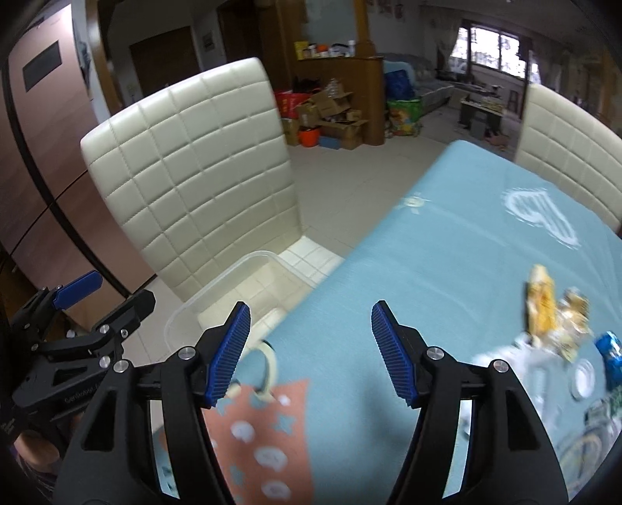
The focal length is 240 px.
Operator: At what distance from the camera does the table at [446, 253] appear? Answer in a sentence.
Robot: The table at [446, 253] lies at roughly 22 cm from the camera.
Operator: Estimate the distance between the camera and point [304, 187]. Tell me briefly.
Robot: In camera coordinates, point [304, 187] has a depth of 171 cm.
Operator: Tell me the distance between the camera and point [368, 71]. Tell me briefly.
Robot: The distance from the camera to point [368, 71] is 156 cm.
Operator: How much distance separates the camera from point [422, 107]? Tell me briefly.
Robot: Point [422, 107] has a depth from the camera of 228 cm.
Operator: how much farther is point [283, 124] compared to point [407, 278]
Answer in a sentence.
Robot: The depth of point [283, 124] minus the depth of point [407, 278] comes out to 196 cm.
Operator: In this picture, how far from the camera is point [499, 141]? Tell me briefly.
Robot: Point [499, 141] lies at roughly 198 cm from the camera.
Operator: Find the depth of point [349, 245]. Tell me briefly.
Robot: The z-distance from the camera to point [349, 245] is 129 cm.
